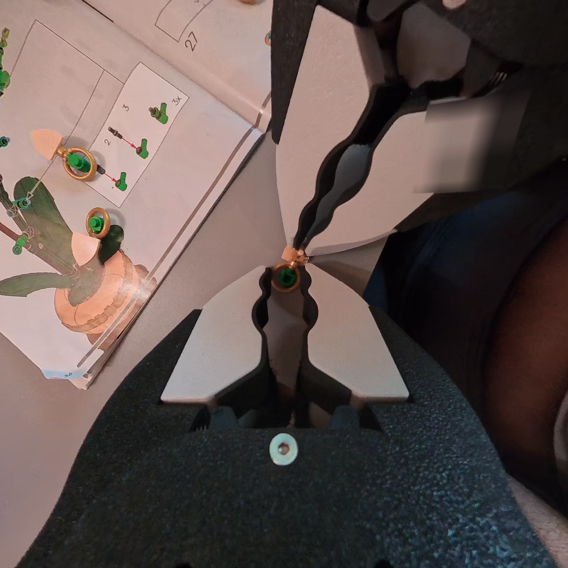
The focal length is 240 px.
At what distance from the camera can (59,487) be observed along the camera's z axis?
156 millimetres

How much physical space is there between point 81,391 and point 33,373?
33 mm

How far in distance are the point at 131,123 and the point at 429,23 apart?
0.160 m

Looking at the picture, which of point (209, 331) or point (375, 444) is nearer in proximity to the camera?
point (375, 444)

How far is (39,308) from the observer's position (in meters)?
0.152

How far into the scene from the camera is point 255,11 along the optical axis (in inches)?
5.66

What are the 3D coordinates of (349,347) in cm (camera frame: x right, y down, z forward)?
(2.1, 2.1, 7.7)

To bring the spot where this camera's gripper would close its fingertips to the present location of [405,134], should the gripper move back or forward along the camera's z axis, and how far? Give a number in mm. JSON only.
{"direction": "back", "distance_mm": 68}

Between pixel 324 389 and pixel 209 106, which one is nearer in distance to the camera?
pixel 324 389

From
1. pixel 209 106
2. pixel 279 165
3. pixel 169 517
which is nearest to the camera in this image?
pixel 169 517

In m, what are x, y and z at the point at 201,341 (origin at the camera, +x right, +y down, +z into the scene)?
(-0.028, 0.019, 0.080)

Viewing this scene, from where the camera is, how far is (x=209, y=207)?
14.8 cm

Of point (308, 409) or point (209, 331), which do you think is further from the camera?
point (308, 409)

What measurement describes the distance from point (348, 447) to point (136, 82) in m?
0.213

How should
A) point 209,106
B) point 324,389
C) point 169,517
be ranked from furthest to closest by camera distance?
point 209,106 → point 324,389 → point 169,517

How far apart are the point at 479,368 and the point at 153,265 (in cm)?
26.2

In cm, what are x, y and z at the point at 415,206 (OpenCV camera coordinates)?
(4.8, -2.9, 8.8)

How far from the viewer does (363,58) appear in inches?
2.74

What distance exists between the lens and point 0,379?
0.509 feet

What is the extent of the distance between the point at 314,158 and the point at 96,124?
148mm

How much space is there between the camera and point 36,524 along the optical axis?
15.6 centimetres

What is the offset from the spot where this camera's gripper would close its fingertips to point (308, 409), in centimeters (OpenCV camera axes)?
(1.5, 8.8, 0.6)

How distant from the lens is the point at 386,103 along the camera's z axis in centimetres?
8.4

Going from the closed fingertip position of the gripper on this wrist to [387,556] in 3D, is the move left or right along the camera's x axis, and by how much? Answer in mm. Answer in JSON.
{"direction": "right", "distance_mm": 16}

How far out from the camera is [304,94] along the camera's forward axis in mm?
82

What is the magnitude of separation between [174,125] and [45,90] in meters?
0.085

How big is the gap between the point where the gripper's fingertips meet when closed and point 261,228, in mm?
30
